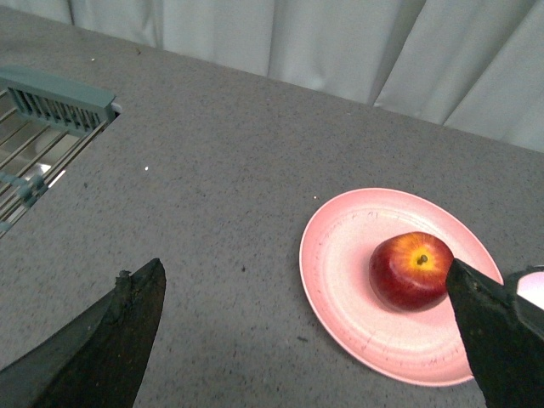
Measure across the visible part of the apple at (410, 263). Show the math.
True size ≈ 7.6 cm
Endpoints: (401, 308), (417, 231)
Size in the image = sqrt((417 - 401)^2 + (308 - 231)^2) = 79 px
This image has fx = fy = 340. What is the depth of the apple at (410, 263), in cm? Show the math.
Distance = focal length * true size / size in the image = 340 * 7.6 / 79 = 32.7 cm
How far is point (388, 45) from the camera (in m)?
0.529
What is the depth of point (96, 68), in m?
0.583
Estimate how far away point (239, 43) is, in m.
0.588
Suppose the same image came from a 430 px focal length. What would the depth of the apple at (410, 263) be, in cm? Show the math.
Distance = focal length * true size / size in the image = 430 * 7.6 / 79 = 41.4 cm
